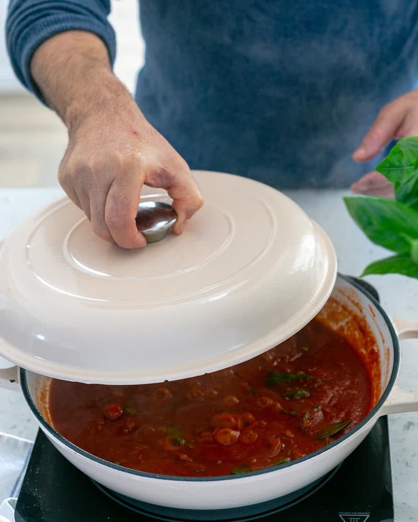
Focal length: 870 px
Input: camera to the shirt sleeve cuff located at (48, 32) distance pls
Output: 0.892 m
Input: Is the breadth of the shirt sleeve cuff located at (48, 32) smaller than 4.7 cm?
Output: no
